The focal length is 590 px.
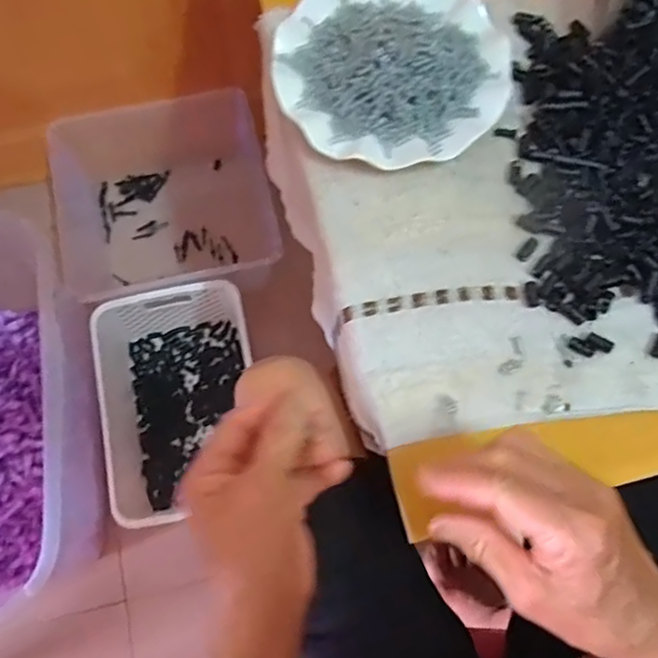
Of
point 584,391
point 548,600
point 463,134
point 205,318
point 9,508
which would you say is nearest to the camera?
point 548,600

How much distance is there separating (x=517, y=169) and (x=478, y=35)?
116 millimetres

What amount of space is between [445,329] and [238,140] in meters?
0.69

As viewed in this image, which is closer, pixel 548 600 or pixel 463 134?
pixel 548 600

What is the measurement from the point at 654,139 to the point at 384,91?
213 mm

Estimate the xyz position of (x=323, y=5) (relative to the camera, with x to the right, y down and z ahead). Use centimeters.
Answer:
(-0.4, -26.3, 48.4)

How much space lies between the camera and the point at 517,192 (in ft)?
1.50

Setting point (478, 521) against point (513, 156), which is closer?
point (478, 521)

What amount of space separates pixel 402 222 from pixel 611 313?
165 mm

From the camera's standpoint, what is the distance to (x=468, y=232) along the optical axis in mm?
450

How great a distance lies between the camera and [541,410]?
0.41 metres

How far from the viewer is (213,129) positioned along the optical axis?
3.197ft

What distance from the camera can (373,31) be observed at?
0.45m

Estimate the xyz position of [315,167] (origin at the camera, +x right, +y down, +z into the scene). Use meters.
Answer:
(-0.010, -0.123, 0.454)

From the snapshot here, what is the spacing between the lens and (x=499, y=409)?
1.316ft

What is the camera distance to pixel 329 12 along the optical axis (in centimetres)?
48.4

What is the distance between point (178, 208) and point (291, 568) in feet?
2.54

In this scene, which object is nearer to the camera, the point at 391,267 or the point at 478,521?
the point at 478,521

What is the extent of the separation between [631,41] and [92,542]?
833 millimetres

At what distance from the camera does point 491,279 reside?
435 mm

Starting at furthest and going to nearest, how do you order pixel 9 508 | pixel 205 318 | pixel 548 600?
pixel 205 318, pixel 9 508, pixel 548 600

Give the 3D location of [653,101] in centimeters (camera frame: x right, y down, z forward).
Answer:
(24.1, -16.9, 43.8)

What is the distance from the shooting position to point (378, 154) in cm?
44.2
